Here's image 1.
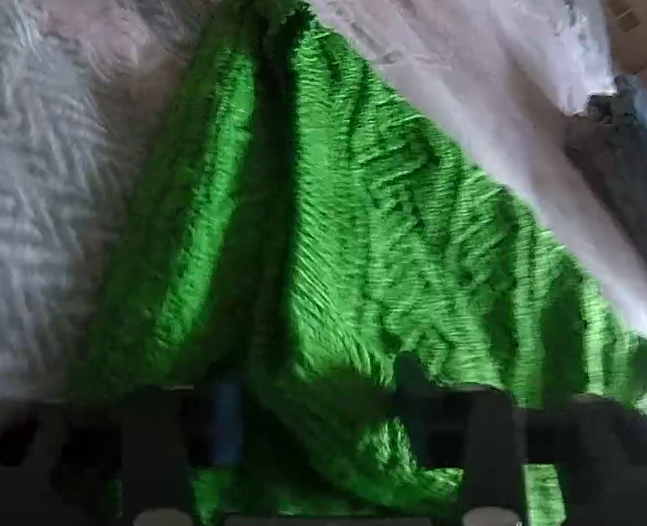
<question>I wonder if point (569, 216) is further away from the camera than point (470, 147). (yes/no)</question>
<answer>yes</answer>
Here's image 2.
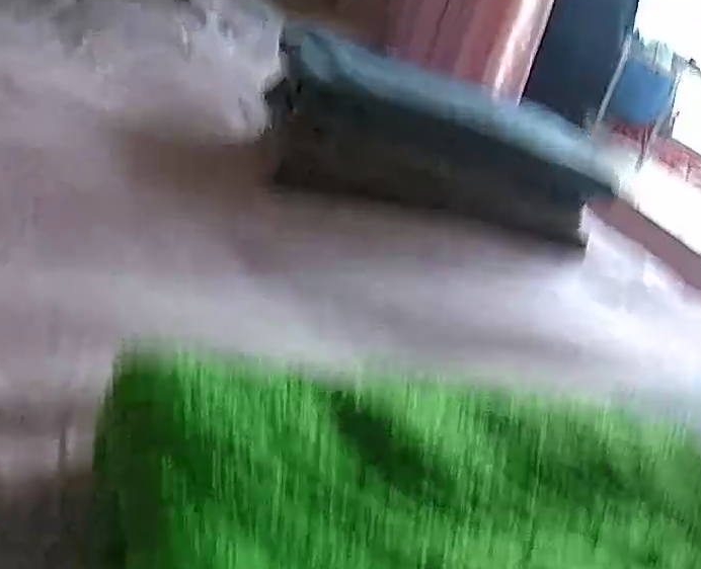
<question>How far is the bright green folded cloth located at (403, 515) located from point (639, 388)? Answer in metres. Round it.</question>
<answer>0.29 m</answer>
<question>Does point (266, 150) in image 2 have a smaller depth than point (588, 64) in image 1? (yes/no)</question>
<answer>yes</answer>
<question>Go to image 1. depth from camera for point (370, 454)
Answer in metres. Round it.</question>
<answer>0.14 m</answer>
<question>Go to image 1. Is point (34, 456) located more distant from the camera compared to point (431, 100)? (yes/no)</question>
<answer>no</answer>
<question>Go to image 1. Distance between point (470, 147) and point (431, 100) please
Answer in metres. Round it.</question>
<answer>0.05 m</answer>
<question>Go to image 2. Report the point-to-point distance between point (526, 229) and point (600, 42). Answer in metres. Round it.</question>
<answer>1.34 m</answer>
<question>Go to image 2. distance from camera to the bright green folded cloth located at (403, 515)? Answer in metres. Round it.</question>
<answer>0.25 m</answer>
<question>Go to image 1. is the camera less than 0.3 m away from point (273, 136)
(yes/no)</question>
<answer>yes</answer>
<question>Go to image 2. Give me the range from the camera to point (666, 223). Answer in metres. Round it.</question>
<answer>1.47 m</answer>
